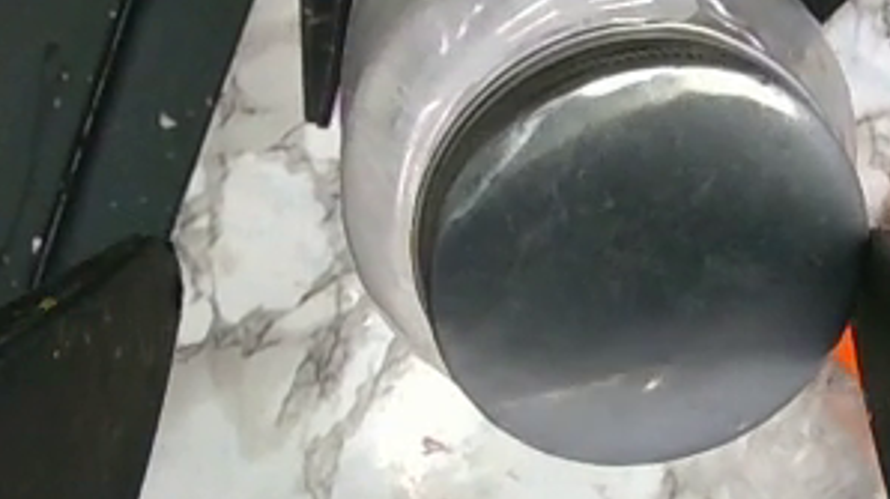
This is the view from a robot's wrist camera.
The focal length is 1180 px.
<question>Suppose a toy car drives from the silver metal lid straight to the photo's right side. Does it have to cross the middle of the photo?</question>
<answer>no</answer>
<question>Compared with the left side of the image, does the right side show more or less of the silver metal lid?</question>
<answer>more</answer>
